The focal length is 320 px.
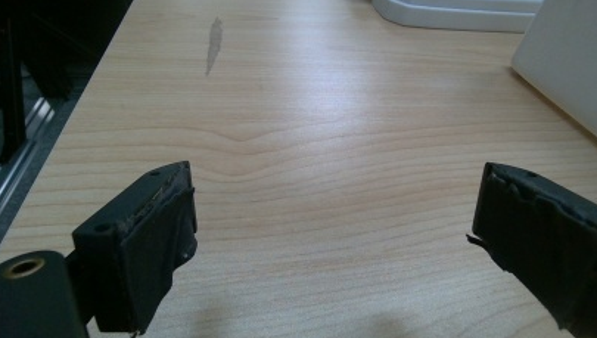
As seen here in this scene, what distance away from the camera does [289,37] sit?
9.81 inches

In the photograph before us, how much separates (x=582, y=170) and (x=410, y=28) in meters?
0.181

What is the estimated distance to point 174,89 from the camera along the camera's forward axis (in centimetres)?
18.6

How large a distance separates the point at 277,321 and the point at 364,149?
3.76 inches

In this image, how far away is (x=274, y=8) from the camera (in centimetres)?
28.8

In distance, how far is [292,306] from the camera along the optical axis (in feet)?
0.349

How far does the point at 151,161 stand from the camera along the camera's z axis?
0.477 feet

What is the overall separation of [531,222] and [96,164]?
0.158 metres

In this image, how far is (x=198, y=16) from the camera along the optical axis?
0.259m

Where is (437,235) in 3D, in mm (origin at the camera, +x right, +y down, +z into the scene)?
(58, 28, 132)

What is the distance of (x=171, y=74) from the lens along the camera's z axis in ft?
0.644

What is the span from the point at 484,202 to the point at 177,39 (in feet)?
0.735

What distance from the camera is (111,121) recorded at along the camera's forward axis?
161 mm

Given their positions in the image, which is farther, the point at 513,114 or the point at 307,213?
the point at 513,114

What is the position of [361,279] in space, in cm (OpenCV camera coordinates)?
(2.3, 4.0, 11.6)

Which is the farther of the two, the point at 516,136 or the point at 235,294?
the point at 516,136

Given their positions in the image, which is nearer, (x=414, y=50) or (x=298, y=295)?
(x=298, y=295)
